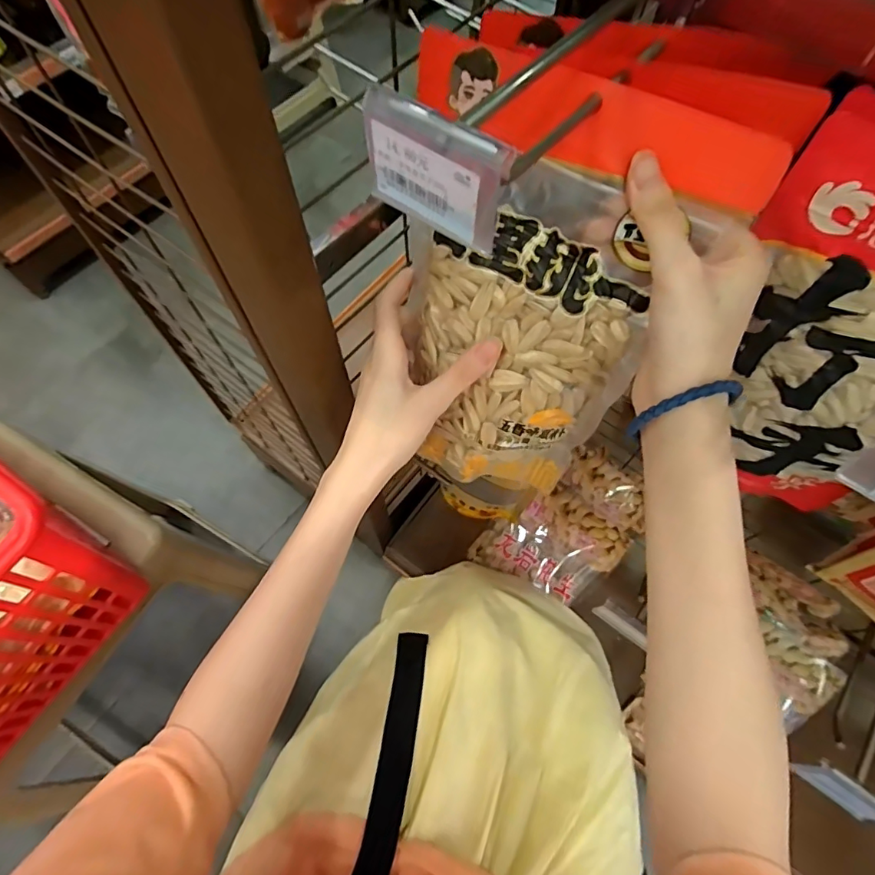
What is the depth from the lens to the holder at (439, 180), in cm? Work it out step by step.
Opposite edges: (363, 121), (503, 192)
Physical size across the view ≈ 4.9 cm
Size in pixels = √((503 - 363)² + (192 - 121)²) = 157 px
Focal length ≈ 500 px
Distance from the camera = focal length × physical size / size in pixels = 500 × 4.9 / 157 = 15.6 cm
